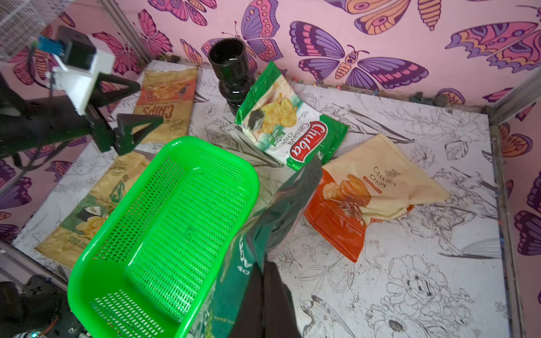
### If you guide a person sharing the camera's view toward the orange-cream bag located at (372, 182) by clock directions, with 12 straight ahead, is it closer to 3 o'clock or 9 o'clock?
3 o'clock

### With the camera held level facing north, which way from centre lies the orange-cream bag located at (372, 182), east or west?
East

### Is the pixel column number of the green basket located at (147, 268) higher than that of the image's centre column?
No

